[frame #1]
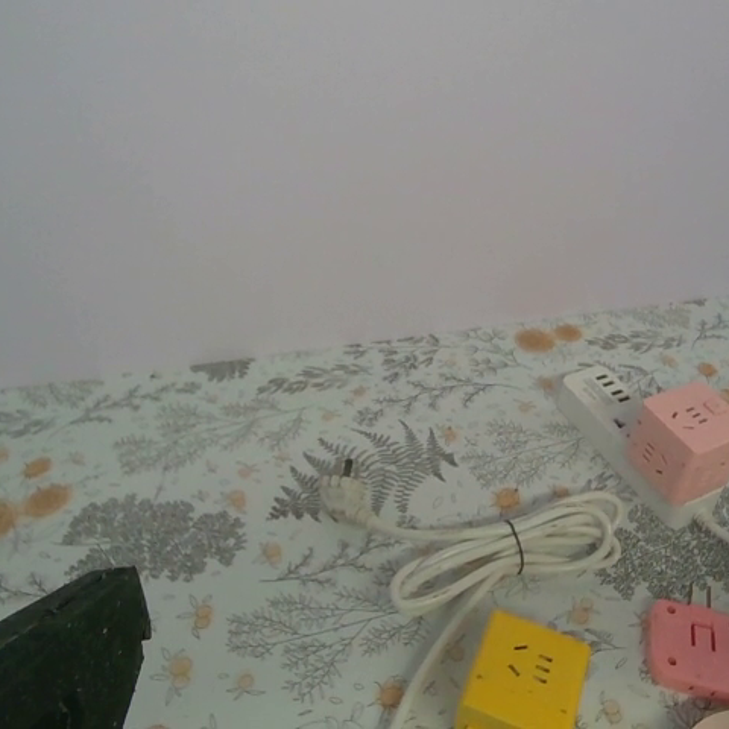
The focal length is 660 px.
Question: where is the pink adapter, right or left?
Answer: right

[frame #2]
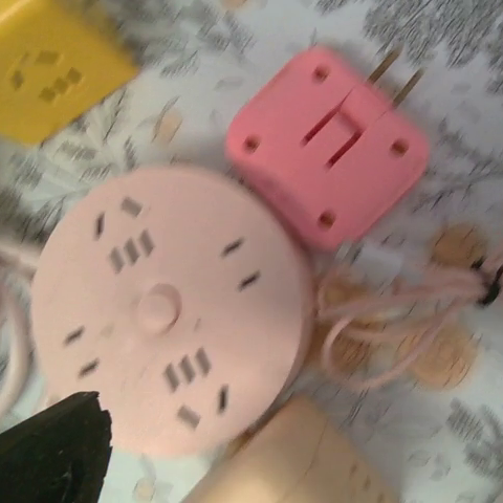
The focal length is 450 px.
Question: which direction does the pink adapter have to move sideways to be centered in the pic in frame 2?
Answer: left

